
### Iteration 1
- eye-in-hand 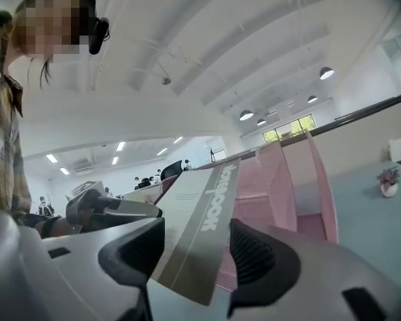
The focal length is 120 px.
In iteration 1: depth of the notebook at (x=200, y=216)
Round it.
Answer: Around 14 centimetres
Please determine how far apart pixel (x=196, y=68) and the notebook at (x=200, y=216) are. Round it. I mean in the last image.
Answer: Around 372 centimetres

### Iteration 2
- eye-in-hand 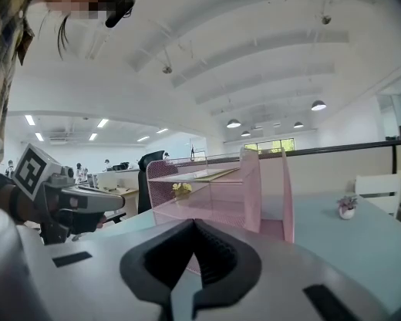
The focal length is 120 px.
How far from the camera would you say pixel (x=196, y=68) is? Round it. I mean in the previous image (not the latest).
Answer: Around 276 centimetres
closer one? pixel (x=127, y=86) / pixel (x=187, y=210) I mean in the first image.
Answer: Pixel (x=187, y=210)
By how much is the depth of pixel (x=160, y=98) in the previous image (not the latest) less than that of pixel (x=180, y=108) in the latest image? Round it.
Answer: 68 centimetres
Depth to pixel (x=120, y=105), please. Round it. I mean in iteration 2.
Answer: Around 237 centimetres
